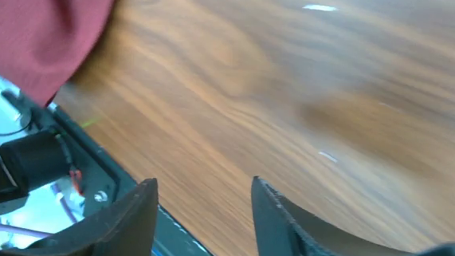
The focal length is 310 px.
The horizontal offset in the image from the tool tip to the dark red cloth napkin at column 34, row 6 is 16 centimeters left.
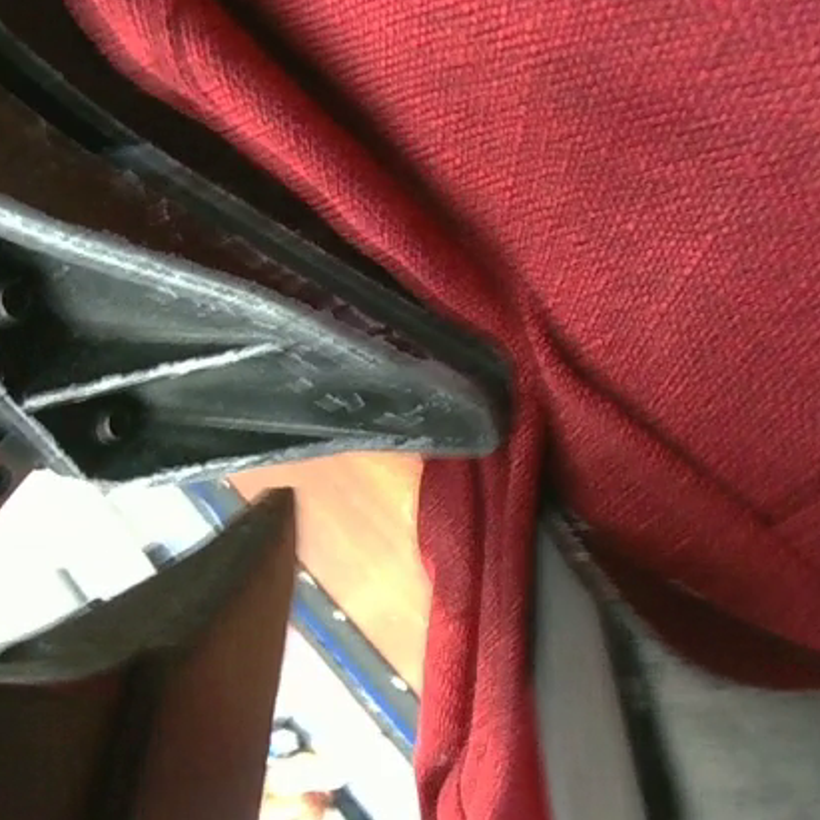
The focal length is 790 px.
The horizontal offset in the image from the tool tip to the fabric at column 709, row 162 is 3 centimeters right.
